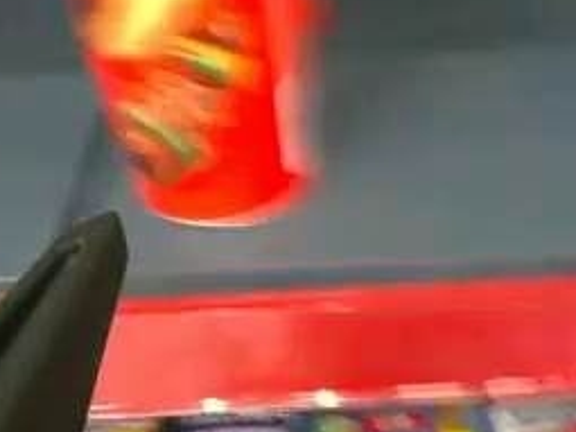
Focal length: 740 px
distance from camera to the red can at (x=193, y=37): 21.9 centimeters.
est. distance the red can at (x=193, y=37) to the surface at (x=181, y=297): 8.0 centimeters.
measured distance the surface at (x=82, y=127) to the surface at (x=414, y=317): 16.9 centimeters.
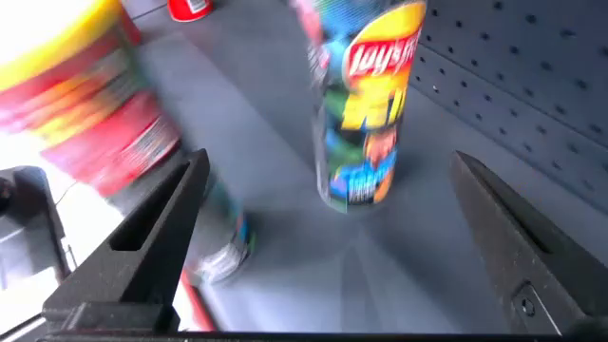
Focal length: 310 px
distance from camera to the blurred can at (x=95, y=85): 9.2 centimeters.
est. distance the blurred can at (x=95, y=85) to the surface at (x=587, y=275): 13.7 centimeters.
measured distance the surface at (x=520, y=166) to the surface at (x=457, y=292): 12.9 centimeters.
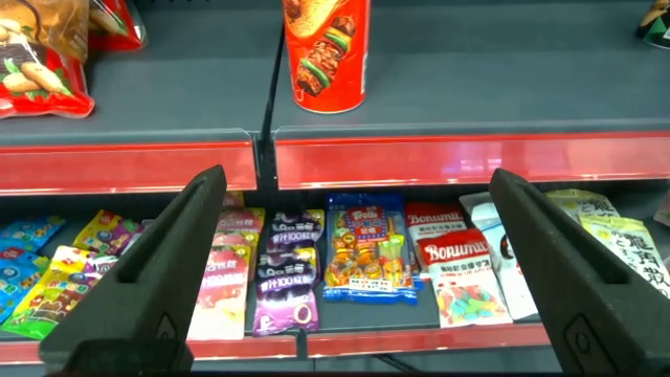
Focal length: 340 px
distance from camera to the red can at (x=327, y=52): 25.5 centimeters.
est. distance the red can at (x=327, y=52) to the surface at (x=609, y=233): 72.1 centimeters.
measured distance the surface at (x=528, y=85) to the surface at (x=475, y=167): 11.7 centimeters.
